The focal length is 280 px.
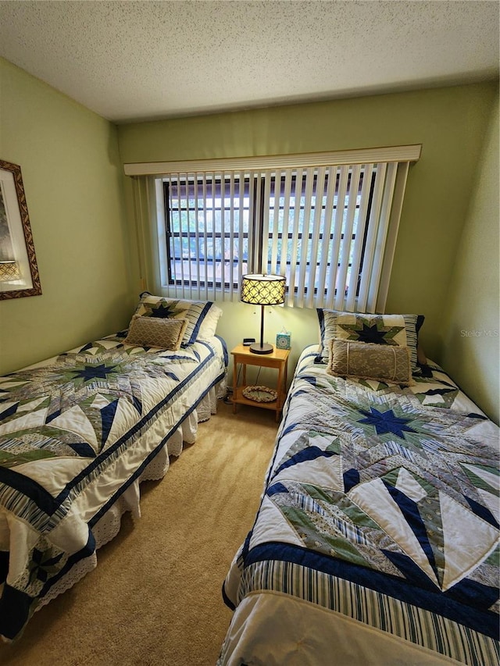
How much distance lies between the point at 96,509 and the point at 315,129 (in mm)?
2792

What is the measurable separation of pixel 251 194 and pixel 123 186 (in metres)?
1.31

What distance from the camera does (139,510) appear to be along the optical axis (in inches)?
58.7

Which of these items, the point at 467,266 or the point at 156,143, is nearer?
the point at 467,266

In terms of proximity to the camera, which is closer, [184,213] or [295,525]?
[295,525]

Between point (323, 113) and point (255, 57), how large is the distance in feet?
2.36

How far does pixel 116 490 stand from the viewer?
51.7 inches

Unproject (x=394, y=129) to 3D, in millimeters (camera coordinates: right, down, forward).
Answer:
(1048, -1476, 2010)

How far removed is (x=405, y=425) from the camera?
4.35 ft

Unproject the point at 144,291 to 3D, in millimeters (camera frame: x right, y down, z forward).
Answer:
(-1080, -426, 2842)

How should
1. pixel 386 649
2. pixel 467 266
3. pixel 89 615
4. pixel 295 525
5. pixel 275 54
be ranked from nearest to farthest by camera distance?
1. pixel 386 649
2. pixel 295 525
3. pixel 89 615
4. pixel 275 54
5. pixel 467 266

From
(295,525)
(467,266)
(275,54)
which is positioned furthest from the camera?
(467,266)

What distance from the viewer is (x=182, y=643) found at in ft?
3.38

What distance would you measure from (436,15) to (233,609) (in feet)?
8.45

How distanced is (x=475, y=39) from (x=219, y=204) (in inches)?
71.6

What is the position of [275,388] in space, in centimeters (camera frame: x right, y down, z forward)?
(25, 55, 272)

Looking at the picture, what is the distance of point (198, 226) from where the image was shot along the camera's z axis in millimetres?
2566

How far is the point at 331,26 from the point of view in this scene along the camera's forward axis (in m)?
1.39

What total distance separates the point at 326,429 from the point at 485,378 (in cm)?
113

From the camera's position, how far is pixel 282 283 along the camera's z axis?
87.0 inches

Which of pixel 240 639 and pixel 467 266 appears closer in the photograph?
pixel 240 639

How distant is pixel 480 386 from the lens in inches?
65.9

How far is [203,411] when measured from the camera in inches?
91.4
